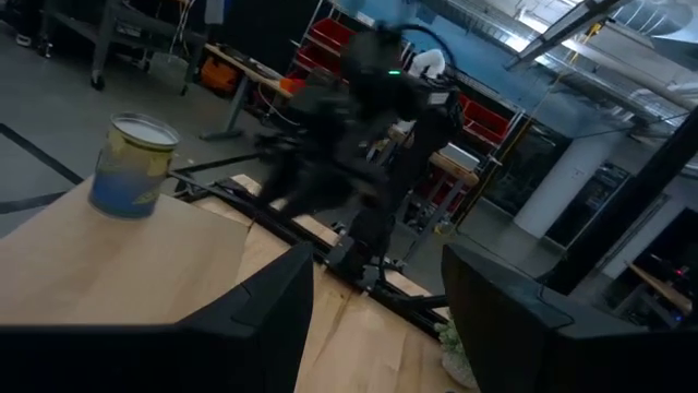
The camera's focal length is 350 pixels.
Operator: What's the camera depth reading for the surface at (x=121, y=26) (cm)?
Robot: Somewhere near 343 centimetres.
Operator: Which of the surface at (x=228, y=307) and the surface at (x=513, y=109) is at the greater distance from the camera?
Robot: I'd go with the surface at (x=513, y=109).
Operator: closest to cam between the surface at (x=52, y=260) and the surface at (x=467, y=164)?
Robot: The surface at (x=52, y=260) sits closer.
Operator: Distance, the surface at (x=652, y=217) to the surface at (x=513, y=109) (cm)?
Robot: 262 centimetres or so.
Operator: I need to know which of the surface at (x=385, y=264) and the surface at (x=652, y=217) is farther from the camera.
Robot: My answer is the surface at (x=652, y=217).
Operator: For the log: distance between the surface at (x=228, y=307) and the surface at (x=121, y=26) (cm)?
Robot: About 439 centimetres apart.
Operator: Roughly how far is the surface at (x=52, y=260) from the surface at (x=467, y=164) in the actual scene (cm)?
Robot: ~265 centimetres
